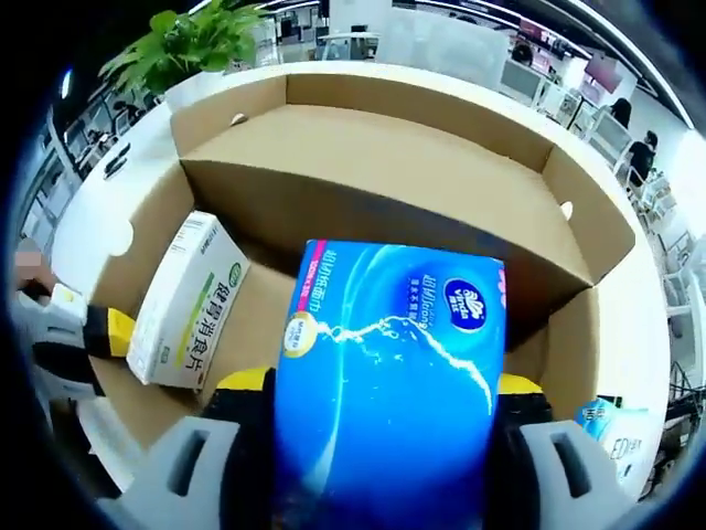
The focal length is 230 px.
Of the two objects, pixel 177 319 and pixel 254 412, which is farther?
pixel 177 319

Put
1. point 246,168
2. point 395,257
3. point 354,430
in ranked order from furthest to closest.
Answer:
point 246,168 → point 395,257 → point 354,430

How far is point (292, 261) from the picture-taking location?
0.593ft

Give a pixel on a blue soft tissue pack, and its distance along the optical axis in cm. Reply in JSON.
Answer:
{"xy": [392, 377], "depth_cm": 6.9}

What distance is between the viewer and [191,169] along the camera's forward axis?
12.5 cm

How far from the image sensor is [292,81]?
188 millimetres

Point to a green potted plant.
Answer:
(193, 44)

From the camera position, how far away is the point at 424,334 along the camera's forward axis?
73 millimetres

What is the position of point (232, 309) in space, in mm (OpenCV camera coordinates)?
(-110, 32, 161)

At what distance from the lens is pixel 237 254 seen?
0.154m

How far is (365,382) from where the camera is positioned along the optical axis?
0.068m

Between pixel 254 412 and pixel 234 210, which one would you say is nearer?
pixel 254 412

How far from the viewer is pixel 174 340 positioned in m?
0.102

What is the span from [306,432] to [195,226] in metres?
0.138

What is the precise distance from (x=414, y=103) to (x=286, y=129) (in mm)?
123

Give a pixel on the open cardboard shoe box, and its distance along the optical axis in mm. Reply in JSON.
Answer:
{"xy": [376, 144], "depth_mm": 139}

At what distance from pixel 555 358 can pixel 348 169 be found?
157 mm

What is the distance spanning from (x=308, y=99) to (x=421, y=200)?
8.30 inches

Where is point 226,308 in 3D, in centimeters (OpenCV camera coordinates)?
(-11.0, 3.0, 15.3)

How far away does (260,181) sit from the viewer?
11.6cm
